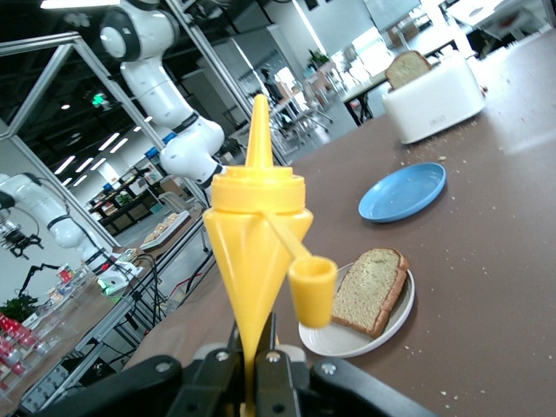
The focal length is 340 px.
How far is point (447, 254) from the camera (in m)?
0.53
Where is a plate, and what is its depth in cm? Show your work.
Position in the image: (410, 188)
Endpoints: (361, 214), (445, 172)
Span in pixels = sqrt((445 - 361)^2 + (214 - 172)^2) = 94 px
Actual span ≈ 19.2 cm
Depth = focal length * actual span / span in pixels = 340 * 19.2 / 94 = 69.4 cm
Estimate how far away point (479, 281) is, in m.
0.45
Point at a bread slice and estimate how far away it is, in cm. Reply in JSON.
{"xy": [369, 290], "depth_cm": 51.3}
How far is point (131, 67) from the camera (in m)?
0.90
